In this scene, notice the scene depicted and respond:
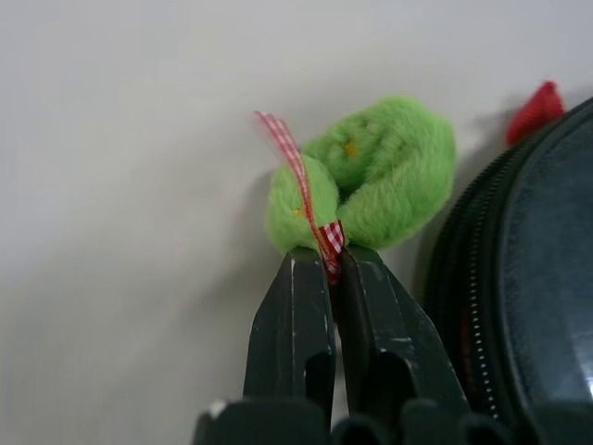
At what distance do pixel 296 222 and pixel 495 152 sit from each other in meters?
0.078

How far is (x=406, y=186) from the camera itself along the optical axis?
92 millimetres

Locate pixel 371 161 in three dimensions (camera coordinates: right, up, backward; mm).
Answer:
(22, 18, -102)

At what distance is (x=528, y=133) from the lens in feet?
0.402

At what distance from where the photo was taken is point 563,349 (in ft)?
0.304

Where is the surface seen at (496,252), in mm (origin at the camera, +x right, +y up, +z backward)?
(52, -7, -93)

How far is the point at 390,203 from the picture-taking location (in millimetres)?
93

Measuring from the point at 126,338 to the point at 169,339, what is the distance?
0.042ft

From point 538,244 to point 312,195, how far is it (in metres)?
0.064

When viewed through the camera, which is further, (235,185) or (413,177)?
(235,185)

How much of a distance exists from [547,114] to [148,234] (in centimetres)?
14.0

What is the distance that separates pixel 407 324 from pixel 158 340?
0.069 m

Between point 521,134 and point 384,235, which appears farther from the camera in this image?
point 521,134

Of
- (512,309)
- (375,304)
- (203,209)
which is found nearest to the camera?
(375,304)

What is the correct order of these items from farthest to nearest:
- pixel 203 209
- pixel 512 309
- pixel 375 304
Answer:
1. pixel 203 209
2. pixel 512 309
3. pixel 375 304

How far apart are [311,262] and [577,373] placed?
0.075 metres

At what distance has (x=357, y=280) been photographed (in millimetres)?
76

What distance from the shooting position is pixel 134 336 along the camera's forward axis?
103 millimetres

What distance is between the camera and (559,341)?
93 millimetres

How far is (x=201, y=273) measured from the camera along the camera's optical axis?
10.9 cm

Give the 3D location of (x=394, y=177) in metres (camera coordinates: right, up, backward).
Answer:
(0.026, 0.013, -0.093)

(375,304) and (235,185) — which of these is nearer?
(375,304)

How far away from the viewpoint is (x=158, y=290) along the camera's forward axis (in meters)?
0.109
